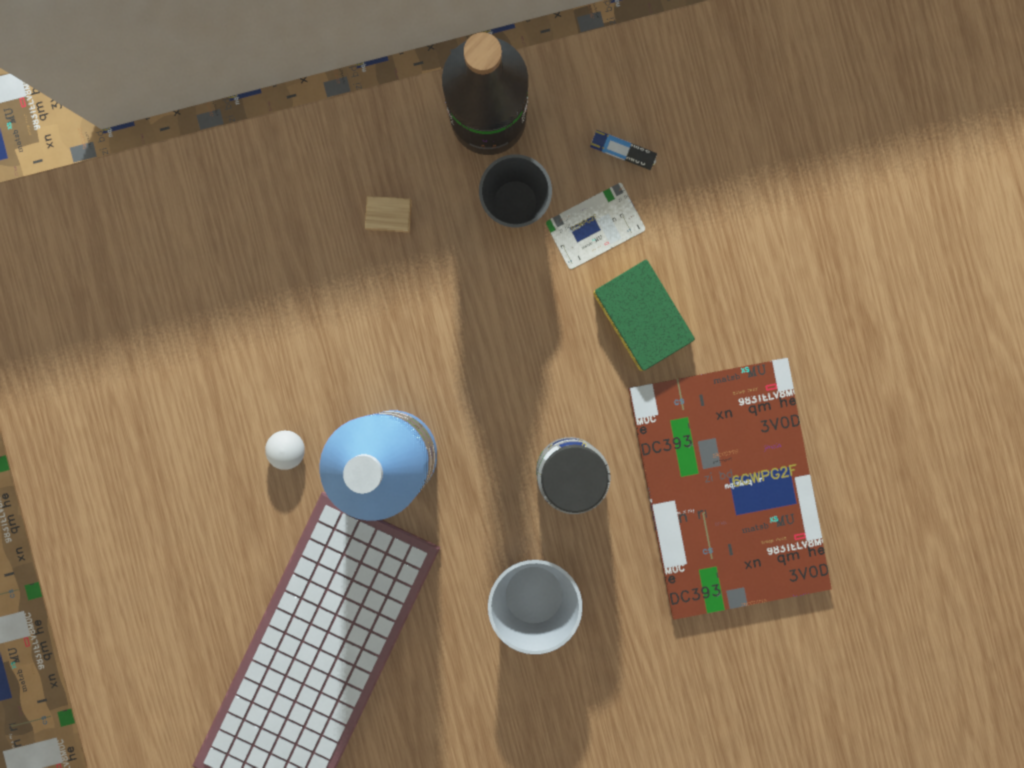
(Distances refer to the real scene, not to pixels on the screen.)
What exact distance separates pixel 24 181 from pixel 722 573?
79.7 centimetres

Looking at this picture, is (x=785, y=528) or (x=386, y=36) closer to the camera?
(x=785, y=528)

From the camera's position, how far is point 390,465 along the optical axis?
3.996 feet

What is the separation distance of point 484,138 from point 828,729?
676 millimetres

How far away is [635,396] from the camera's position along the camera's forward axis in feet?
4.861

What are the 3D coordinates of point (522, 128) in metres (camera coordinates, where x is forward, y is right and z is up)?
(1.458, 0.010, 0.249)

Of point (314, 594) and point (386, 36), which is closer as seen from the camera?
point (314, 594)

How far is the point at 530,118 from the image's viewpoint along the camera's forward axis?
4.902 ft

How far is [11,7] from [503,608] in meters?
0.852

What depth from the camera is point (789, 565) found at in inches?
58.36

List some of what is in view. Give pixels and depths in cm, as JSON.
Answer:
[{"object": "bottle", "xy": [377, 464], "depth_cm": 118.4}, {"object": "book", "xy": [730, 488], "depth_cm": 148.2}]

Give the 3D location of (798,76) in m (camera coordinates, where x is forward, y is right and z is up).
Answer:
(1.494, 0.286, 0.307)

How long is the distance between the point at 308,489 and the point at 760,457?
451mm

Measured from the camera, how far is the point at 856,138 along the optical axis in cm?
149.4

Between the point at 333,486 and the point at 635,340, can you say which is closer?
the point at 333,486

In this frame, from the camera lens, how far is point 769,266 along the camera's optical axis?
1.495 m

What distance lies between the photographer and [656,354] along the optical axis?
145.9 cm

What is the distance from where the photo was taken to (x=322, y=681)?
1479mm
